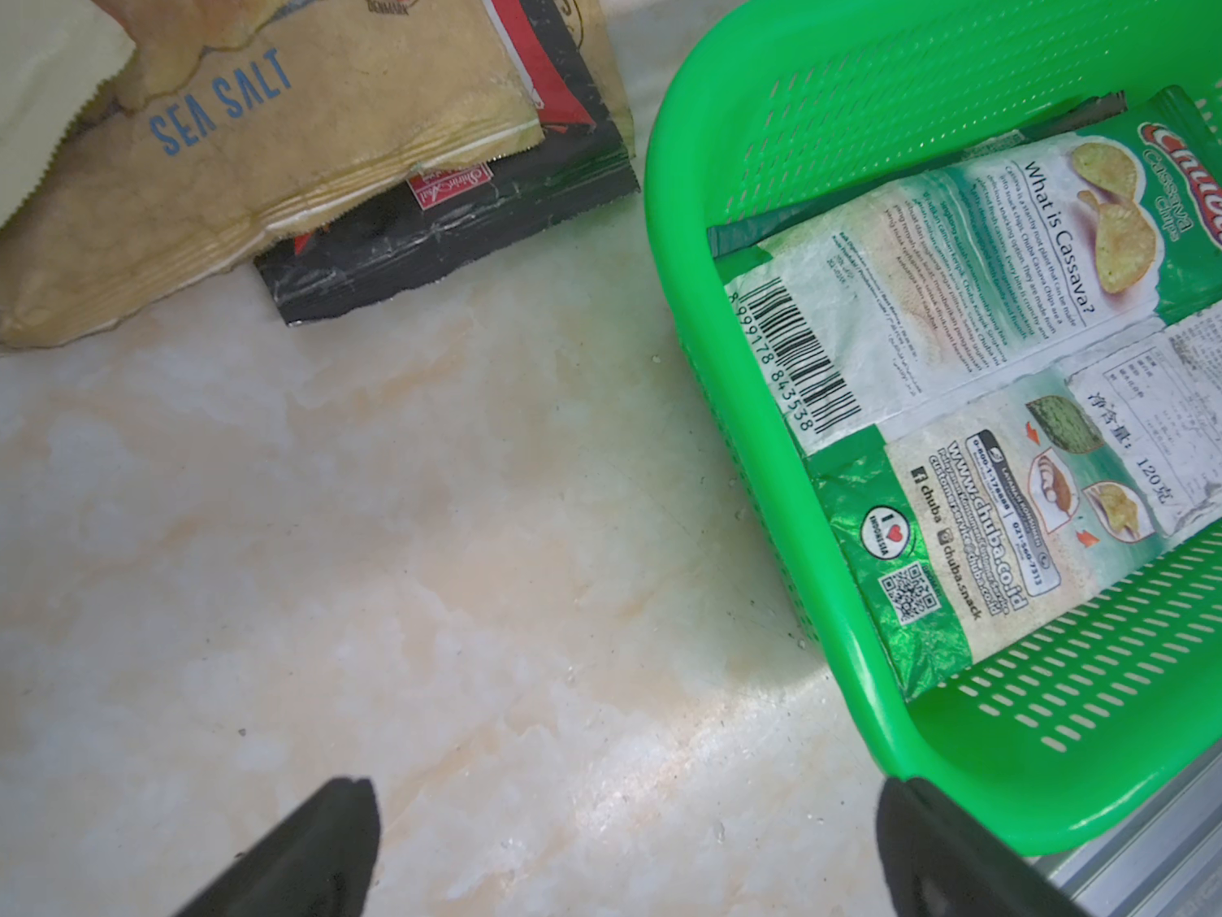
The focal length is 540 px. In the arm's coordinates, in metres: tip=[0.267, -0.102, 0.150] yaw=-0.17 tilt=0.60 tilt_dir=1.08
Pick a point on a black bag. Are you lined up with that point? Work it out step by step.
Black bag: at (454, 246)
Going straight down, the gripper lands at: (538, 645)
Gap right in the image ~ -0.037 m
Gap up in the image ~ 0.151 m
Image right, in the arm's axes = (cos(yaw), sin(yaw)) = (cos(-0.17), sin(-0.17)) = (0.986, -0.169)
Image up, in the arm's axes = (-sin(yaw), cos(yaw)) = (0.169, 0.986)
Move = gap right * image right + gap up * image up = -0.037 * (0.986, -0.169) + 0.151 * (0.169, 0.986) = (-0.011, 0.155) m
Target = tip + move = (0.267, -0.102) + (-0.011, 0.155) = (0.256, 0.053) m
Length of the move = sqrt((-0.011)**2 + 0.155**2) = 0.155 m
Lined up (within 0.02 m)? 0.155 >= 0.02, so no
